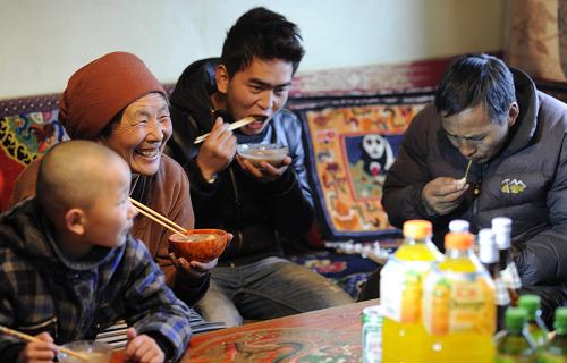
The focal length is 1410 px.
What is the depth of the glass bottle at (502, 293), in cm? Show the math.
Endpoints: (480, 230), (504, 327)
True size ≈ 16.5 cm
Apparent size = √((504 − 480)² + (327 − 230)²) = 100 px
Distance from the camera = focal length × true size / apparent size = 1410 × 16.5 / 100 = 232.7 cm
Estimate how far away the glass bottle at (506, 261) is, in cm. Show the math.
Endpoints: (501, 216), (514, 305)
True size ≈ 15.2 cm
Apparent size = √((514 − 501)² + (305 − 216)²) = 90 px
Distance from the camera = focal length × true size / apparent size = 1410 × 15.2 / 90 = 238.1 cm
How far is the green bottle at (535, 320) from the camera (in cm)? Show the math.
Endpoints: (526, 294), (539, 346)
True size ≈ 8.4 cm
Apparent size = √((539 − 526)² + (346 − 294)²) = 54 px
Distance from the camera = focal length × true size / apparent size = 1410 × 8.4 / 54 = 219.3 cm
